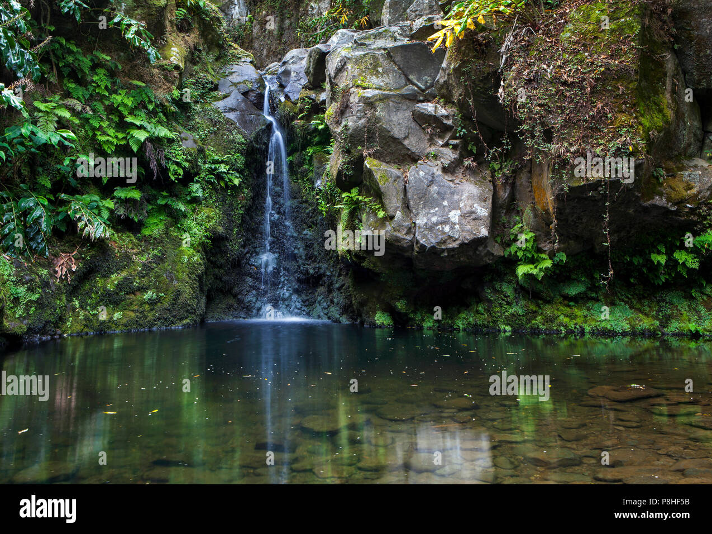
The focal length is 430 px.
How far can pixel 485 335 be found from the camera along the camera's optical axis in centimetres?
1002

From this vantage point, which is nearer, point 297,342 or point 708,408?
point 708,408

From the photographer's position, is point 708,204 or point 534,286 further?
point 534,286

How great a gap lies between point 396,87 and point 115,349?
8924 mm

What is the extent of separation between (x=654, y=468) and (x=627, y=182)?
21.9ft

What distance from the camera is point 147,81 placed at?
13.1m

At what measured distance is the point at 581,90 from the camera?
26.4 feet

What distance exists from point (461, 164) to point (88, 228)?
913 centimetres

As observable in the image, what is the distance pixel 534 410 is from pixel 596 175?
5.69 metres

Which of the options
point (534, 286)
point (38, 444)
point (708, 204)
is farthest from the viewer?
point (534, 286)

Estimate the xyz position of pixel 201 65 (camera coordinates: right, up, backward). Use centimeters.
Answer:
(-577, 755, -1604)

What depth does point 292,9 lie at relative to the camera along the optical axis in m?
20.9

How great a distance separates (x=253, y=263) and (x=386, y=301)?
209 inches

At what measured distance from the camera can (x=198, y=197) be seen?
1345cm

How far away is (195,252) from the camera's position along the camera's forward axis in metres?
12.8

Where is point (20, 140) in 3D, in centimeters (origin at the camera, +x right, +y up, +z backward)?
(-721, 272, -919)

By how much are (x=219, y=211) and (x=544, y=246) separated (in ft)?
32.0

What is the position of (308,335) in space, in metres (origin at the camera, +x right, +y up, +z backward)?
(-1.17, -1.69, -10.60)

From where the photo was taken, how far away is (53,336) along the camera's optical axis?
32.5 feet

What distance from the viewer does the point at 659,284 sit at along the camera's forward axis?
9429mm

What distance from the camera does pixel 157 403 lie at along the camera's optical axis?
4.77 m

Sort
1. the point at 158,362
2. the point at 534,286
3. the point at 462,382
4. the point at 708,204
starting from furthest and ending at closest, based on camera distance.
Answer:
the point at 534,286
the point at 708,204
the point at 158,362
the point at 462,382

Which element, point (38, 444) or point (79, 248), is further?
point (79, 248)
